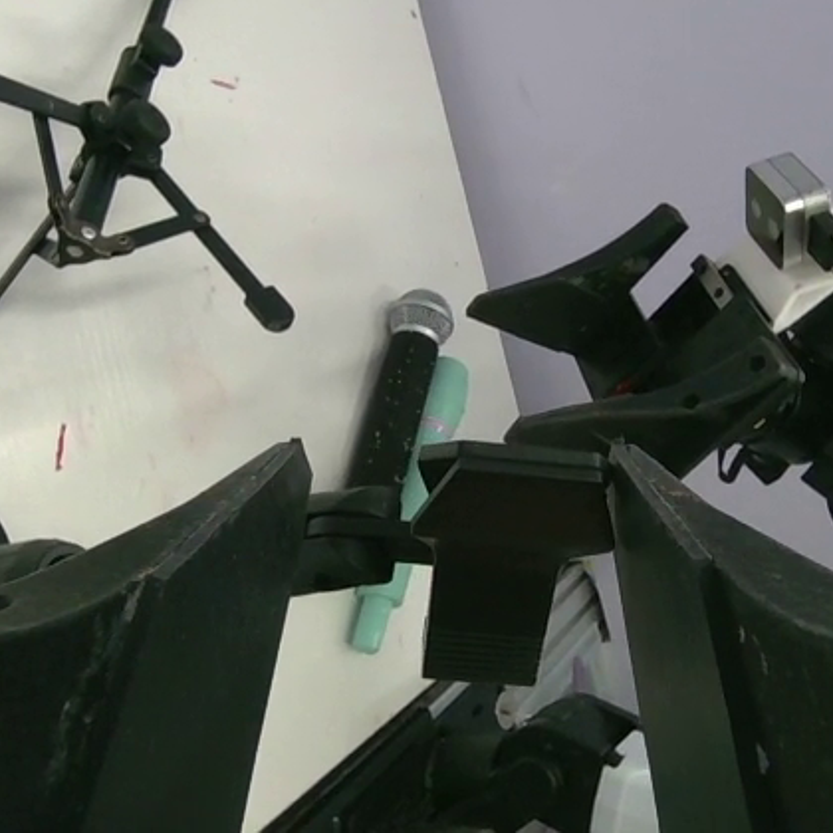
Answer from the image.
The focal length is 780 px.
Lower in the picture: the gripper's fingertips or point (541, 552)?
point (541, 552)
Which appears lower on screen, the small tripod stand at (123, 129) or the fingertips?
the fingertips
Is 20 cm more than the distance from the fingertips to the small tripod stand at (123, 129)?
no
